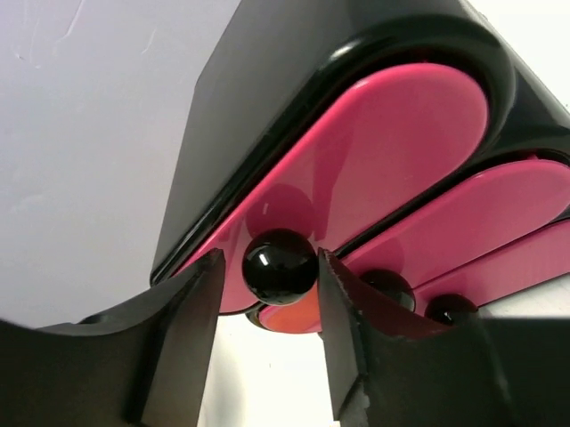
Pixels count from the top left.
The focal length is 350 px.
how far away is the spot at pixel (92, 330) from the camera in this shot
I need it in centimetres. The spot at pixel (92, 330) sits about 6.2 cm away.
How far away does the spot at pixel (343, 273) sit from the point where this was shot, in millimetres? Around 113 mm.
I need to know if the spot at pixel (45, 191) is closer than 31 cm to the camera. no
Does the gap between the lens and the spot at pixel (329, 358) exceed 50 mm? yes
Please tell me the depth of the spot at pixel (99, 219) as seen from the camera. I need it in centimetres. It's roughly 56.5 cm from the lens.
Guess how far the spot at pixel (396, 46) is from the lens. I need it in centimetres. Its depth is about 8.7 cm.
